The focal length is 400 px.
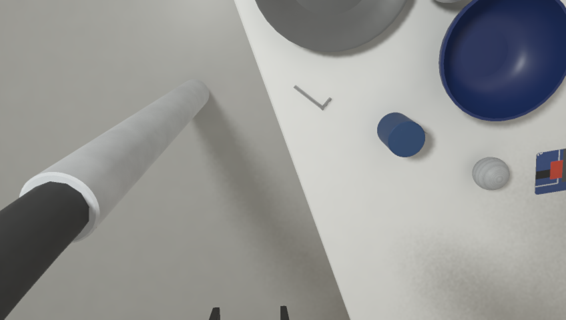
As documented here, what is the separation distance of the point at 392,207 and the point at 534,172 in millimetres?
172

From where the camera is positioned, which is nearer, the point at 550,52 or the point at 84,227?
the point at 550,52

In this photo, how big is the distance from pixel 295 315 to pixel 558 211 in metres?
1.20

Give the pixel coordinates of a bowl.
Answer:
(504, 57)

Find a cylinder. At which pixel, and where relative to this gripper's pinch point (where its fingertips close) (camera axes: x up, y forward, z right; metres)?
(401, 135), offset (0.085, 0.255, 0.133)

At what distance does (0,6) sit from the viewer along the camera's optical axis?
1158mm

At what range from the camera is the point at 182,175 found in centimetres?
133.8

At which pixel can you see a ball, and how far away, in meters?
(490, 173), 0.436 meters

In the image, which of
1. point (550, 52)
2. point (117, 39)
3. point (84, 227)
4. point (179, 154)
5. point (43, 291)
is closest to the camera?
point (550, 52)

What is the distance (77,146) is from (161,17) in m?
0.50

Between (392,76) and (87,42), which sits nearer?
(392,76)

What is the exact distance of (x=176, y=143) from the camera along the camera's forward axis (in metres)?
1.30

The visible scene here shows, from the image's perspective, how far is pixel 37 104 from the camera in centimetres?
125.0

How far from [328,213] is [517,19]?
290mm

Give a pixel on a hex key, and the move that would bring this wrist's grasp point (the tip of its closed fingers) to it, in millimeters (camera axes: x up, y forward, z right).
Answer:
(312, 99), offset (126, 285, 45)

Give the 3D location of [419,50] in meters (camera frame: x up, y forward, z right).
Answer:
(0.118, 0.426, 0.146)

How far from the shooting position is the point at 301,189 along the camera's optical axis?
136.5 centimetres

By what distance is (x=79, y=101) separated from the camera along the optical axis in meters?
1.25

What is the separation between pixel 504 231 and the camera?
49.8cm

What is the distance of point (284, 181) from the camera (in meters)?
1.35

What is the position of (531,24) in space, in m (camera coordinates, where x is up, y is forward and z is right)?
(0.138, 0.405, 0.253)
